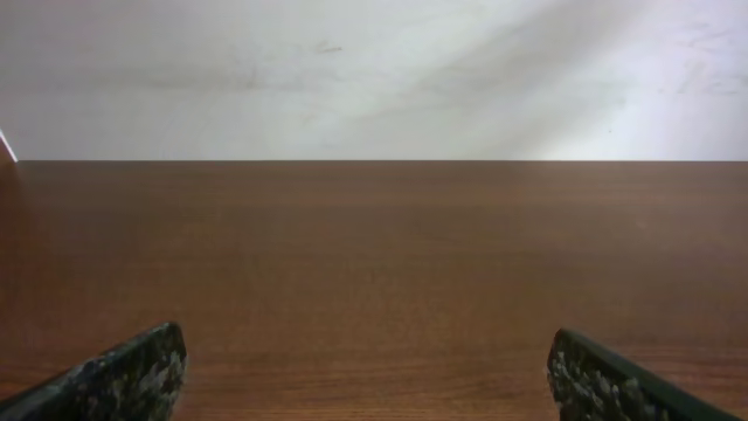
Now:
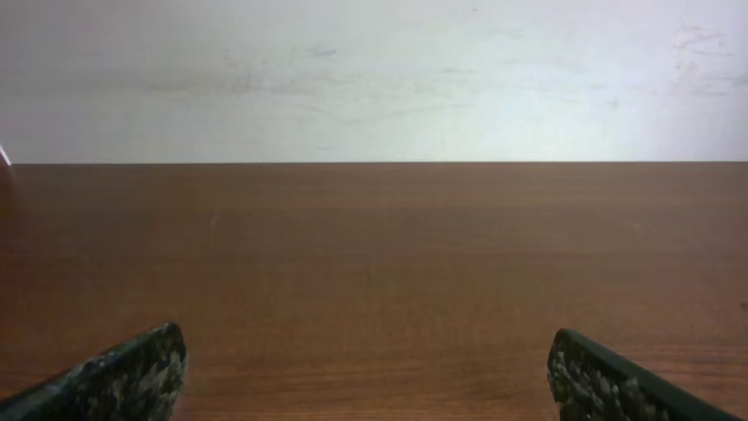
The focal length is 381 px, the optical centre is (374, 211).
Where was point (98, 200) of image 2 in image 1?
[102, 197]
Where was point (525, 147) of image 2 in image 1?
[529, 146]
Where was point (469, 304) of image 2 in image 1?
[473, 303]
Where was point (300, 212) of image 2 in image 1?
[304, 209]
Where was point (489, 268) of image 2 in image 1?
[493, 267]
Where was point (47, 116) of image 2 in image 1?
[51, 112]
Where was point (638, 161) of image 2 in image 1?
[644, 161]
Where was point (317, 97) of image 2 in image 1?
[321, 95]
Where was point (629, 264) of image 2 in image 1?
[635, 264]
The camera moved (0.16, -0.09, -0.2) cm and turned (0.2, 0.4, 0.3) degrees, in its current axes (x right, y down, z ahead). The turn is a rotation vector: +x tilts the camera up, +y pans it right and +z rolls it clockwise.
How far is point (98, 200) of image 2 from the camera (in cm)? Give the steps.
In image 1: (102, 197)
Lens distortion: small
With the camera's turn undone = (102, 197) rotated by (-0.2, -0.4, -0.3) degrees = (98, 200)
Shift in x = 98 - 98 = 0 px, too small to triangulate
Estimated depth ~ 50.9 cm
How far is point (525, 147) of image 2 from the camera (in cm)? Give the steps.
In image 1: (529, 146)
Lens distortion: small
With the camera's turn undone = (529, 146) rotated by (-0.2, -0.4, -0.3) degrees = (525, 147)
Shift in x = 525 - 525 = 0 px, too small to triangulate
Estimated depth ~ 62.5 cm
